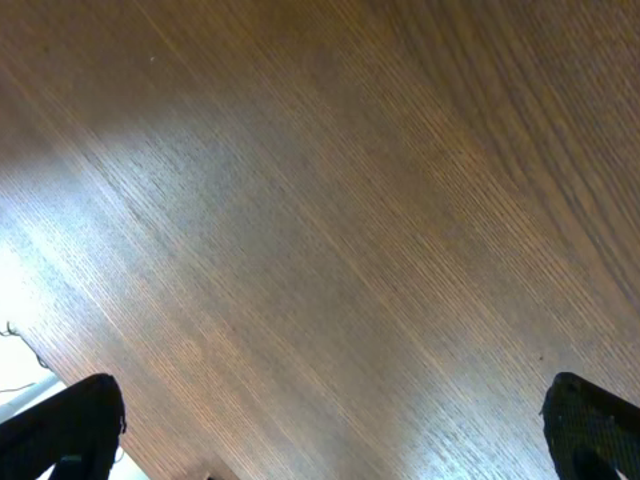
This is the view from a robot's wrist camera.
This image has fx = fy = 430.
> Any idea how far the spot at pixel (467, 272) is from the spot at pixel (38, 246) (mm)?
I'd say 311 millimeters.
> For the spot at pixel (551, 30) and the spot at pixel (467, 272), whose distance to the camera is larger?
The spot at pixel (467, 272) is farther.
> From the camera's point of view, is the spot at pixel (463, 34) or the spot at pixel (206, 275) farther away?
I think the spot at pixel (206, 275).
